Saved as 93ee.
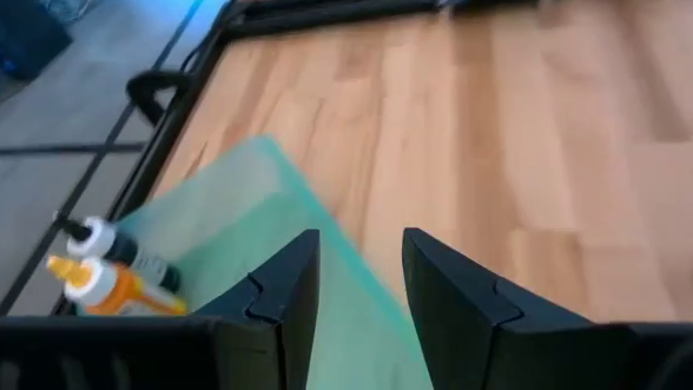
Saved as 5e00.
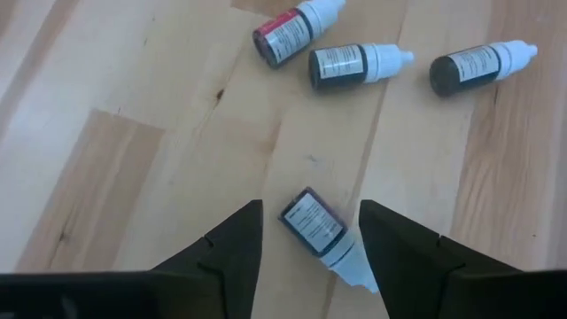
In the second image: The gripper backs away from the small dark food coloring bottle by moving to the left.
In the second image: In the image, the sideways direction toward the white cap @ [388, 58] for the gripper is right.
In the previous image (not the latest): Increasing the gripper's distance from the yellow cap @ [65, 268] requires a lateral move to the right.
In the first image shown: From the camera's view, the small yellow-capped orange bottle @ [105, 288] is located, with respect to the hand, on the left.
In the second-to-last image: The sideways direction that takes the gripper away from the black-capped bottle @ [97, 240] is right.
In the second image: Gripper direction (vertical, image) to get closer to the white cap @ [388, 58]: up.
